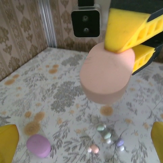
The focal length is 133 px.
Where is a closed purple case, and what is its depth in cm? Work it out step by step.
Pixel: (38, 145)
Opposite edges: (27, 139), (50, 151)
Size in the image = sqrt((50 - 27)^2 + (151 - 139)^2) = 26 px
True size: about 6.1 cm
Depth = focal length * true size / size in the image = 133 * 6.1 / 26 = 31.2 cm
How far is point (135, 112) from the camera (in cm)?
38.8
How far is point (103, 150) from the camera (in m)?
0.309
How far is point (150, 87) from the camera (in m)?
0.469
